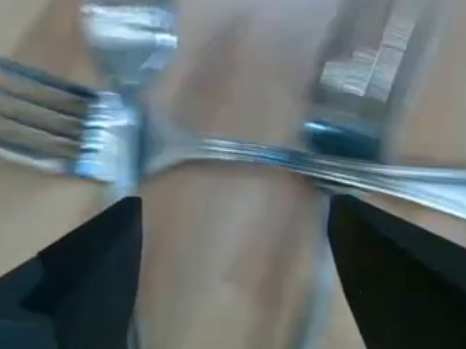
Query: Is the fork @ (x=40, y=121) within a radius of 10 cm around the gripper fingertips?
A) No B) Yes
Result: B) Yes
